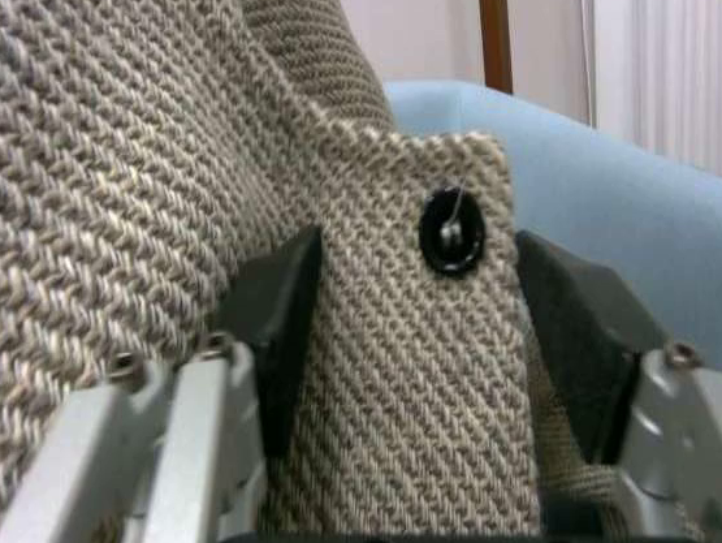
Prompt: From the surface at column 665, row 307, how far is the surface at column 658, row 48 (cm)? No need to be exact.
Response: 65 centimetres.

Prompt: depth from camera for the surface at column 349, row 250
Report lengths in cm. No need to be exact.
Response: 14 centimetres.

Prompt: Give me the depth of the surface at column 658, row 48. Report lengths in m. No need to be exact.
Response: 0.85 metres.

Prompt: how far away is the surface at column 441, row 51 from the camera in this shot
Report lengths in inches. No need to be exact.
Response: 34 inches.

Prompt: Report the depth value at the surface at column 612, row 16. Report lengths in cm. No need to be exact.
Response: 93 centimetres.

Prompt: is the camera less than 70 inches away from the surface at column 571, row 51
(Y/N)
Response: Y.

